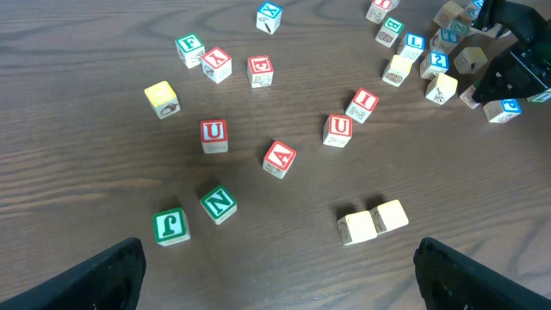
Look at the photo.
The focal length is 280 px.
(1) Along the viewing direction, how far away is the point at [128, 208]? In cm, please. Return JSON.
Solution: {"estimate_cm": 31.4}
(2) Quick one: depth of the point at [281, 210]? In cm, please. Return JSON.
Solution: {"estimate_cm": 33.6}
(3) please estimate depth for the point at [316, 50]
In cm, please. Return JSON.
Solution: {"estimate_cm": 45.1}
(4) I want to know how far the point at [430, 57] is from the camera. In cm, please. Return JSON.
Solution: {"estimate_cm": 43.5}
